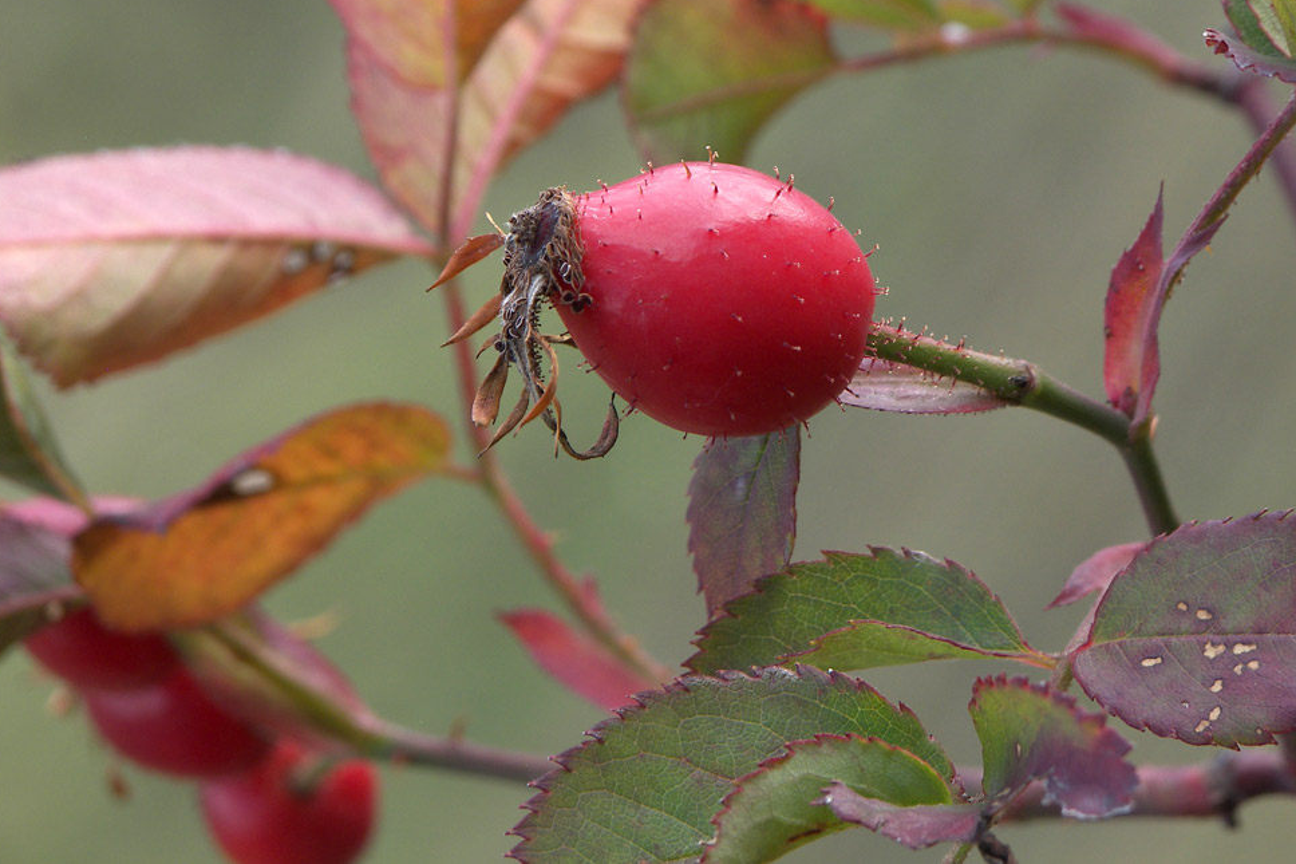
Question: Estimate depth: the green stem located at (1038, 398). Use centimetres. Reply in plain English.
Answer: From where the picture was taken, the green stem located at (1038, 398) is about 10.2 cm away.

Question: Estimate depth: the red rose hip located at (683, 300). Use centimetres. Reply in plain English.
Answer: From where the picture was taken, the red rose hip located at (683, 300) is about 9.6 cm away.

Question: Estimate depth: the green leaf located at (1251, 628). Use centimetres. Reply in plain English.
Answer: From where the picture was taken, the green leaf located at (1251, 628) is about 9.6 cm away.

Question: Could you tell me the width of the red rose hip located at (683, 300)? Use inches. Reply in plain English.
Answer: The red rose hip located at (683, 300) is approximately 0.5 in in width.

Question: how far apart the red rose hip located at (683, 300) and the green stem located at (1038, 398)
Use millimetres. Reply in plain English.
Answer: The green stem located at (1038, 398) lies at a distance from the red rose hip located at (683, 300) of about 20 mm.

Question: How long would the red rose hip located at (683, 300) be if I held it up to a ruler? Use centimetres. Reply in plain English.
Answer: In real life, the red rose hip located at (683, 300) is about 2.2 cm long.

